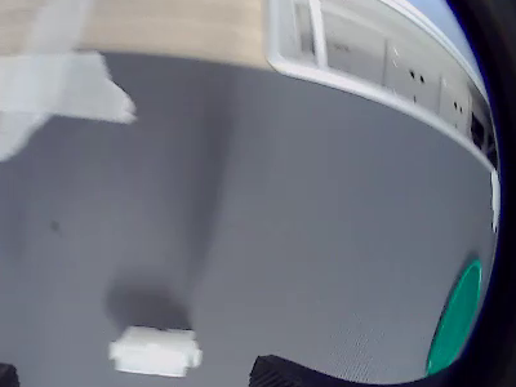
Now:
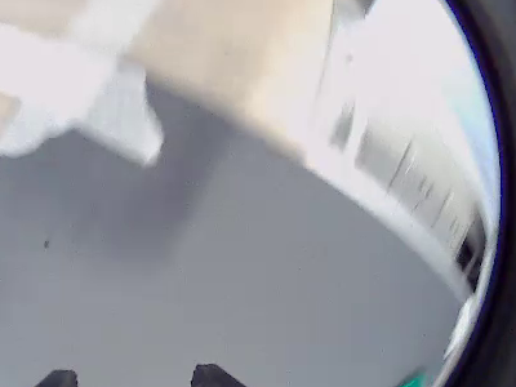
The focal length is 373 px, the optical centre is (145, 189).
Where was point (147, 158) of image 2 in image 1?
[125, 122]
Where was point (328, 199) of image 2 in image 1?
[312, 108]
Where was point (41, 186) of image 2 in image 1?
[38, 179]
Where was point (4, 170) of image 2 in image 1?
[2, 173]
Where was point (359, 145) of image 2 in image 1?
[326, 54]
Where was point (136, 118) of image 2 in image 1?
[105, 91]
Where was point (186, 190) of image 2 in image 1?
[170, 139]
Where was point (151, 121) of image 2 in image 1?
[120, 90]
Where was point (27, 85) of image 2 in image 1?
[3, 98]
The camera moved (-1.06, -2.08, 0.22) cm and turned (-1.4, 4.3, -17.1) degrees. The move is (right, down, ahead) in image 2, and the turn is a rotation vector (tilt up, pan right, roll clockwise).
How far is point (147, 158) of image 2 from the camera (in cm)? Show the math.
Match in image 1: (125, 122)
Lens distortion: small
Corrected for the turn = (125, 122) rotated by (1.4, -4.3, 17.1) degrees = (119, 105)
Parallax in y = 105 - 158 = -53 px
Pixels from centre = 105 - 189 = -84 px
Depth = (focal length * move down - pixels from centre * move ahead) / parallax = (373 * (-2.08) - (-84) * 0.22) / (-53) = (-775.84 - (-18.48)) / (-53) = -757.36 / (-53) = 14.3 cm
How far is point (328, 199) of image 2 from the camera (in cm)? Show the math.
Match in image 1: (312, 108)
Lens distortion: too large to triangulate
Estimated depth: about 13.6 cm
